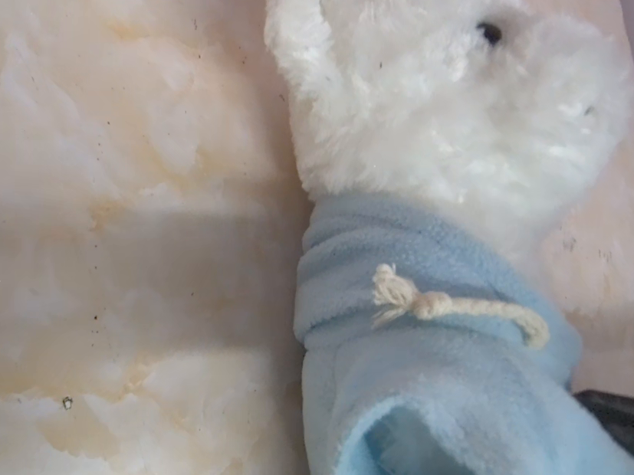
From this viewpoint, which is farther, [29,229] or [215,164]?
[215,164]

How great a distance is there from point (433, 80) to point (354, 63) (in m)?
0.027

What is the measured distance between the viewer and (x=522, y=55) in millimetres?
197

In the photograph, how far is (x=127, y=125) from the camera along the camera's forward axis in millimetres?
191

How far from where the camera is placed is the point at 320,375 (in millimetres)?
176

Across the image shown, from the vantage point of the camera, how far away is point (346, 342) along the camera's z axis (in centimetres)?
17.5

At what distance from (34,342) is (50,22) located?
0.110 meters

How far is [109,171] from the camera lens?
182 mm

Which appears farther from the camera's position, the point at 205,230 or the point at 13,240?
the point at 205,230

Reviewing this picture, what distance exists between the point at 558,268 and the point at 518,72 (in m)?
0.275

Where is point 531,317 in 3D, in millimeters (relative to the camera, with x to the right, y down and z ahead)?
(63, 24, 180)

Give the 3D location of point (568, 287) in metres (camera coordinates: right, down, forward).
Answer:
(0.181, 0.037, 0.446)

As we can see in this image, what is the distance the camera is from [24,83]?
0.538 ft

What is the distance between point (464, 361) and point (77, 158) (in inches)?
5.50

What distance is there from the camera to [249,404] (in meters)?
0.208

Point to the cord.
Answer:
(446, 303)

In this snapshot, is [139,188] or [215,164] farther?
[215,164]

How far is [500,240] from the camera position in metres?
0.200
